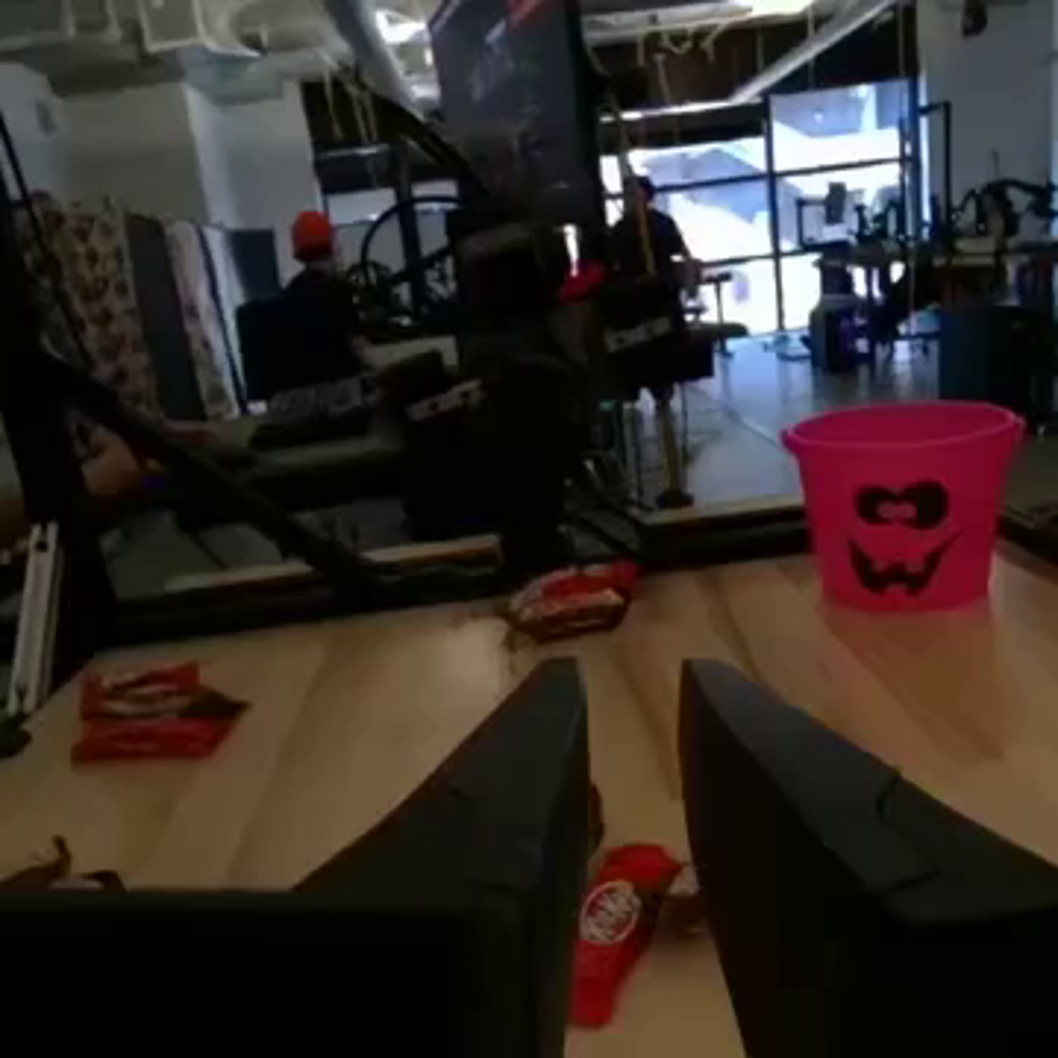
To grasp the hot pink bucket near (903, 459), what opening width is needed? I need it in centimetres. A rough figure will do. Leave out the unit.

12

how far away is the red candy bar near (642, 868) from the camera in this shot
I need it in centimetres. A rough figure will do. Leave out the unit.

39

